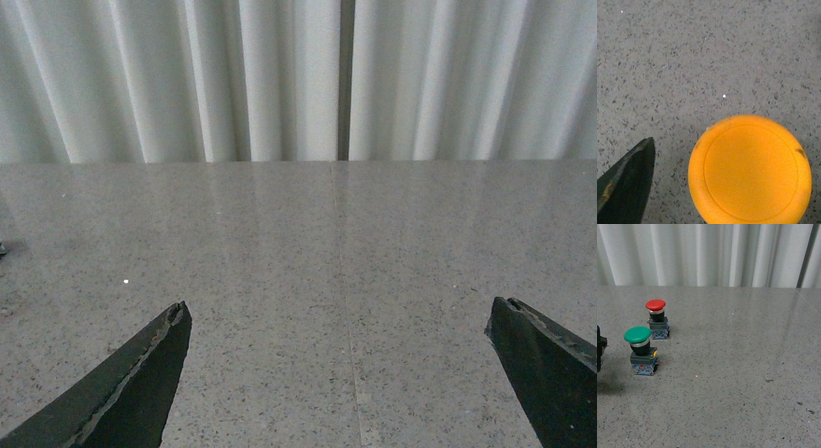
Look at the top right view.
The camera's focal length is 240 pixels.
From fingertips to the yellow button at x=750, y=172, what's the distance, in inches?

1.1 inches

